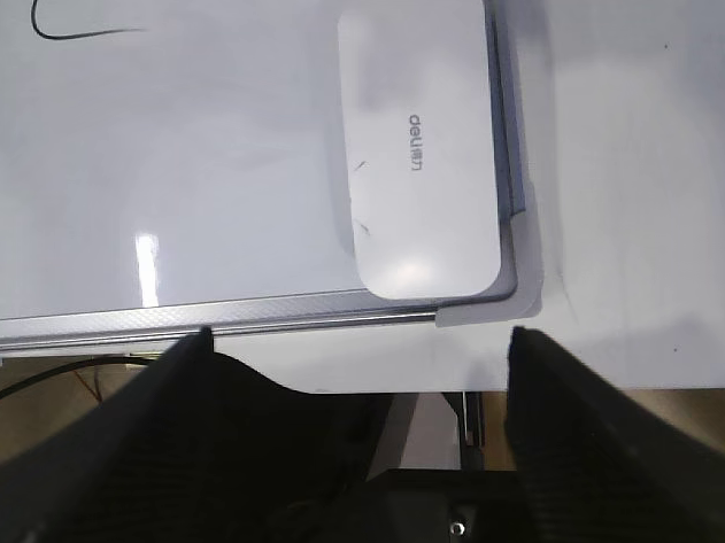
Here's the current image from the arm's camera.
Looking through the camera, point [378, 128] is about 238 mm away.
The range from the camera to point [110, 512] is 74 mm.
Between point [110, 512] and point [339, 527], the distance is 251 mm.
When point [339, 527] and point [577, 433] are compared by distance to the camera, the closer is point [577, 433].
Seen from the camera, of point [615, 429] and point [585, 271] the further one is point [585, 271].
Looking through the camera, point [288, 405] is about 308 mm away.
